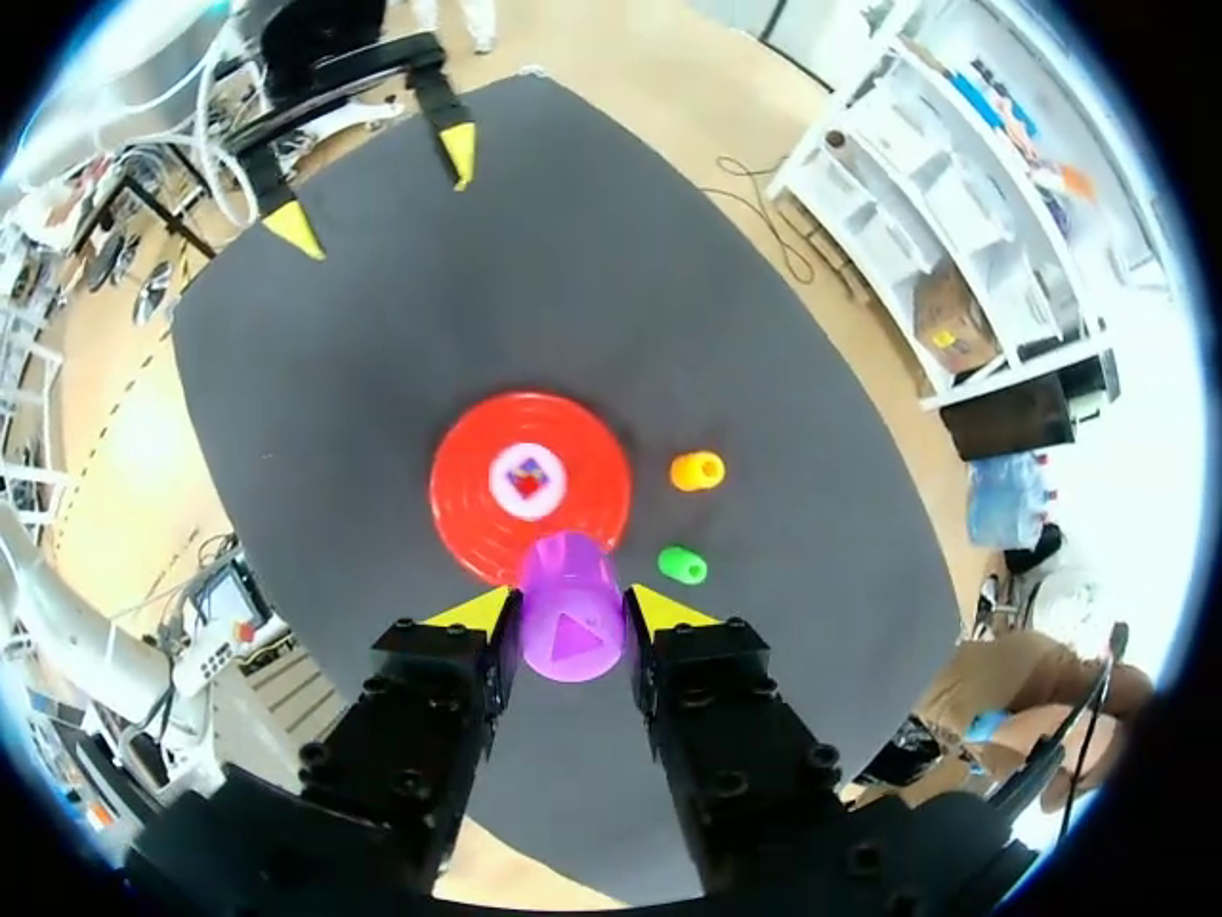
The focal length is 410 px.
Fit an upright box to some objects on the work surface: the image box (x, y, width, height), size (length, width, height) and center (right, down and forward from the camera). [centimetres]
- green plastic cylinder: [657, 546, 51, 39]; [2.5, 2.5, 5.4]; [6.0, 9.0, 34.1] cm

